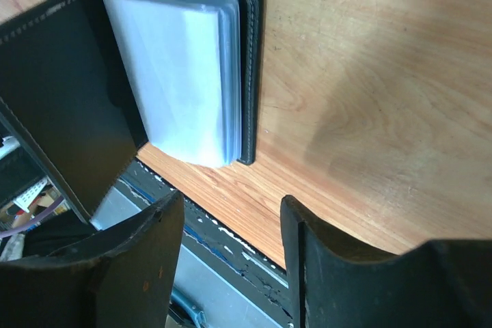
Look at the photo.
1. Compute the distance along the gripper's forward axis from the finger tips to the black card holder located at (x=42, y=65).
0.023 m
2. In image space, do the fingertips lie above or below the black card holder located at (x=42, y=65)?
Below
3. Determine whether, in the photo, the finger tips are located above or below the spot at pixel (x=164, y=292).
Above
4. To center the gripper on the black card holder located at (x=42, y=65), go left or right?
Left
